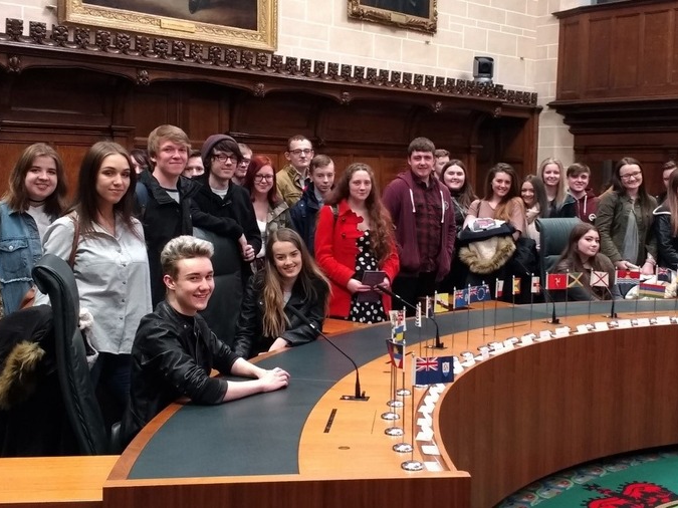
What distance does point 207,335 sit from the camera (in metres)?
3.03

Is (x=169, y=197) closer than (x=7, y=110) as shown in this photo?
Yes

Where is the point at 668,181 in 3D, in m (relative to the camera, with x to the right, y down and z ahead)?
(2.51, -0.55, 6.27)

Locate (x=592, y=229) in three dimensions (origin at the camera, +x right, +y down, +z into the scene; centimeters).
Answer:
(154, -15, 502)

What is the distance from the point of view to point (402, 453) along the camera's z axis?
2.24m

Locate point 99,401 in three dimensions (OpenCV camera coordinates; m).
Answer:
(-0.95, 0.59, 3.35)

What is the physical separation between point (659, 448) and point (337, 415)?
9.25ft

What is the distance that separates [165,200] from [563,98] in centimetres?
836

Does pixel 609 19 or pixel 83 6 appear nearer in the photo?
pixel 83 6

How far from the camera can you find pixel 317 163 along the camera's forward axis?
5382mm

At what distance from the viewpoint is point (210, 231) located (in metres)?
4.42

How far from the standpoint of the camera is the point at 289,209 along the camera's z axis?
5.28 m

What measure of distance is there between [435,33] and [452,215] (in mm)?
5725

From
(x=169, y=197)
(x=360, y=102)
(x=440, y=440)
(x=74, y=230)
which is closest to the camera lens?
(x=440, y=440)

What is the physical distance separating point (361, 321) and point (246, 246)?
755 mm

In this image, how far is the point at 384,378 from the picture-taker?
3.12m

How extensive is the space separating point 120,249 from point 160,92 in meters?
5.07

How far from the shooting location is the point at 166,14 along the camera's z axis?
27.4 feet

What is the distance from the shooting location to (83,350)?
107 inches

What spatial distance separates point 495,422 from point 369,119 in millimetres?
6906

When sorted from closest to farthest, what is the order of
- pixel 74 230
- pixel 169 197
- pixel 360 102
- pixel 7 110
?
pixel 74 230
pixel 169 197
pixel 7 110
pixel 360 102

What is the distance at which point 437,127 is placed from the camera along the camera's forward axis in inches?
423

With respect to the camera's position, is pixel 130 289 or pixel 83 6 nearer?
pixel 130 289
